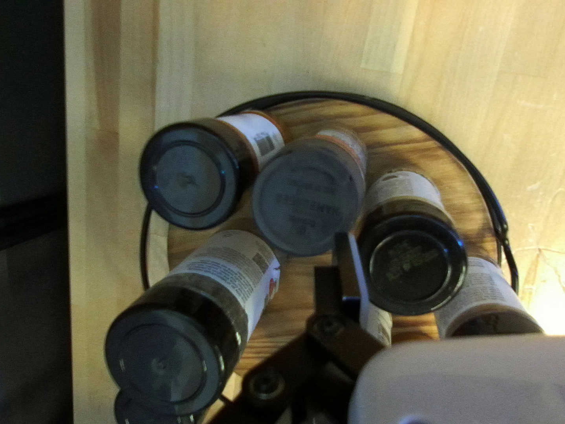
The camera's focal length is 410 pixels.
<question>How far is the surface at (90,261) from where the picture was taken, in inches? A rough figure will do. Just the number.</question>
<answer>14</answer>
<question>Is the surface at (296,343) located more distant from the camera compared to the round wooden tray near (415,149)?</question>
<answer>No</answer>
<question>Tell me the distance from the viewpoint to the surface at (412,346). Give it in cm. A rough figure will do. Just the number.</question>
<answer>8</answer>
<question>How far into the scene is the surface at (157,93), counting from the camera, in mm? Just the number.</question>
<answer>301</answer>
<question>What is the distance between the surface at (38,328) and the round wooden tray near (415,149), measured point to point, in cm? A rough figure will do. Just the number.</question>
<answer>54</answer>
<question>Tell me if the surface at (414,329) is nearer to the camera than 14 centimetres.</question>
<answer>No</answer>
